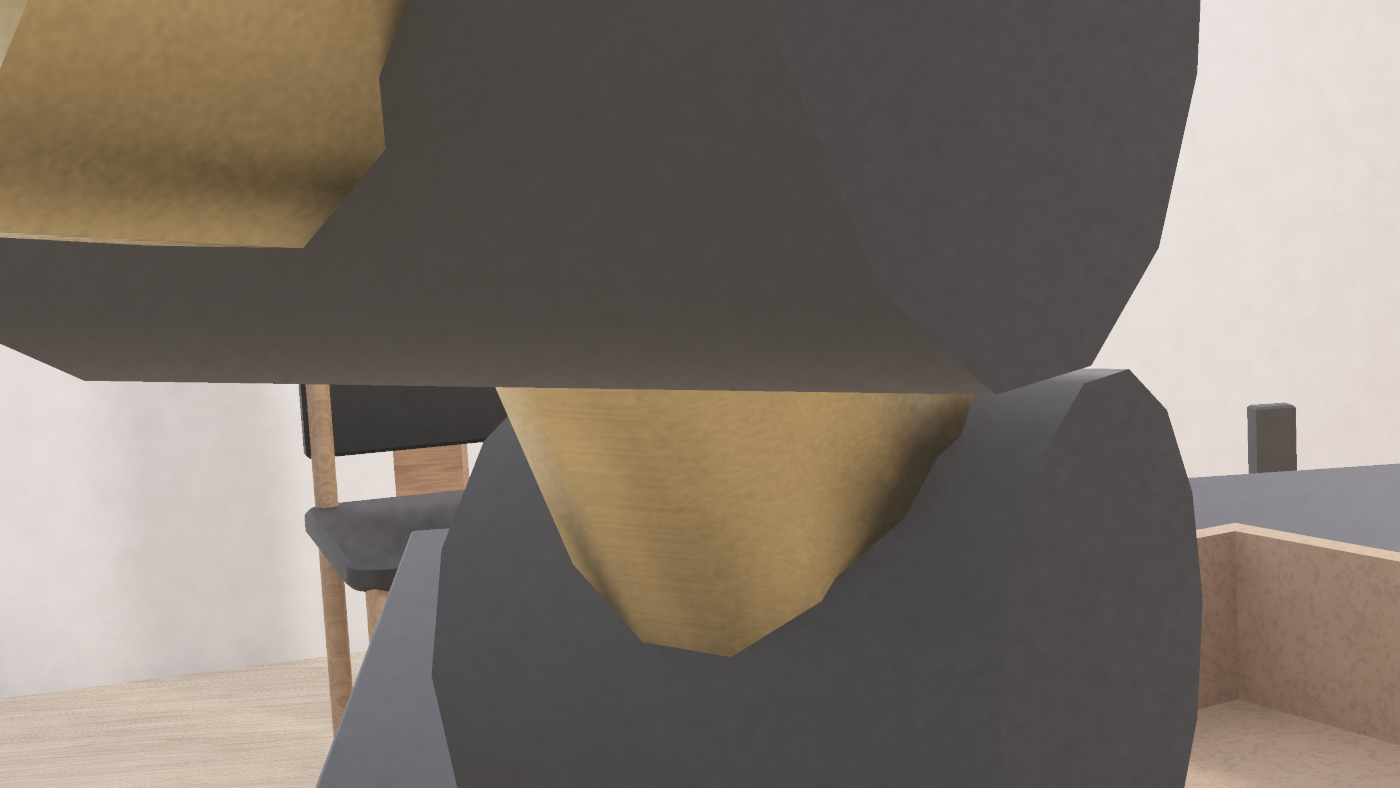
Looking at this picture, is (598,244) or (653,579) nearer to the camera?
(598,244)

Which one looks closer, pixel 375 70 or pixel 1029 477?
pixel 375 70

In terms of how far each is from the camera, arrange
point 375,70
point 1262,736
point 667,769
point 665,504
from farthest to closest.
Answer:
point 1262,736, point 667,769, point 665,504, point 375,70

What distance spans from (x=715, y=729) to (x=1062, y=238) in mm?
167

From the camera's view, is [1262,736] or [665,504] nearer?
[665,504]

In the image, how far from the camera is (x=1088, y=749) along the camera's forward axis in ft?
1.071

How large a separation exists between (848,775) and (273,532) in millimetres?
3218

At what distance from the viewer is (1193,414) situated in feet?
13.150

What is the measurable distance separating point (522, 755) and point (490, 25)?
0.227 meters

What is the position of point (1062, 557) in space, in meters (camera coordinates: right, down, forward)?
(0.059, 0.027, 0.315)

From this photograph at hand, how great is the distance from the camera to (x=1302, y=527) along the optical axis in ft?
3.836

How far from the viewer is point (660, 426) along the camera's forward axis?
0.295m

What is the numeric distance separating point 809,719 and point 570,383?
0.468ft

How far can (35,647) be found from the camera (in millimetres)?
3315

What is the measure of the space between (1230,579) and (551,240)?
69.4 centimetres

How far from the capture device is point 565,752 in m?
0.341

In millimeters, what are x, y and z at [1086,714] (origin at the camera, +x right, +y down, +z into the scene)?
(66, 54, 325)

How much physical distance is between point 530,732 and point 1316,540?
51.0 centimetres

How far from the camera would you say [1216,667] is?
80.0 cm

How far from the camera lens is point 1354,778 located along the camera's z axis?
2.298 ft

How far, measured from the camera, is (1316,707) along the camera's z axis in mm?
770

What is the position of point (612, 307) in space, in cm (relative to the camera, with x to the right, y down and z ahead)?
(-0.7, -0.7, 15.7)

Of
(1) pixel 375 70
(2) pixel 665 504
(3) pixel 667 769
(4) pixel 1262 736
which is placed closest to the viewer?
(1) pixel 375 70
